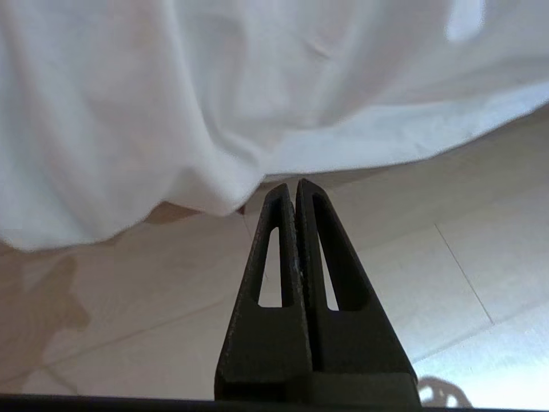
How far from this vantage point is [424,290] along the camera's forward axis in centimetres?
65.7

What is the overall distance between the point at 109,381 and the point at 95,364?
3.3cm

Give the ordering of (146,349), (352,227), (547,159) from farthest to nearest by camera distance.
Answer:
(547,159) → (352,227) → (146,349)

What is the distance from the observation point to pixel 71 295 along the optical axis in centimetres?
57.2

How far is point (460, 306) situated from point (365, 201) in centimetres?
24.5

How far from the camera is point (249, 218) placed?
2.202ft

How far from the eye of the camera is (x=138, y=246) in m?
0.62

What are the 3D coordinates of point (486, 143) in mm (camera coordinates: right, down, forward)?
(460, -136, 824)

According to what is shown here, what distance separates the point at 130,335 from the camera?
1.853 ft

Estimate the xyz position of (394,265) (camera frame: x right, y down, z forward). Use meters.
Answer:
(0.214, 0.107, 0.674)

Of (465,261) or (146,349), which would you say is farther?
(465,261)

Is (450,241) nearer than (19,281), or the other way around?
(19,281)

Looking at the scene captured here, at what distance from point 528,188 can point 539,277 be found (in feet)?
0.66

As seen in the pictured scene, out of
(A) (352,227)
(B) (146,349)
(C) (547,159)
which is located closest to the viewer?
(B) (146,349)

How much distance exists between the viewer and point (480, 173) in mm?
789

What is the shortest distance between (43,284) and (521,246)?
86.4 cm

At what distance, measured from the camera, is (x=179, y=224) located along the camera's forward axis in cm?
64.5

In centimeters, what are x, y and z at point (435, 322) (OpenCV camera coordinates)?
(27.3, 19.8, 63.7)

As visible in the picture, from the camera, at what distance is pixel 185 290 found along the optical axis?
60.4 cm

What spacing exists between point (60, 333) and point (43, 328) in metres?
0.03

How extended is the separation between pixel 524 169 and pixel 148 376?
0.84 m

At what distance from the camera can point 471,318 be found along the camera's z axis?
0.65 meters
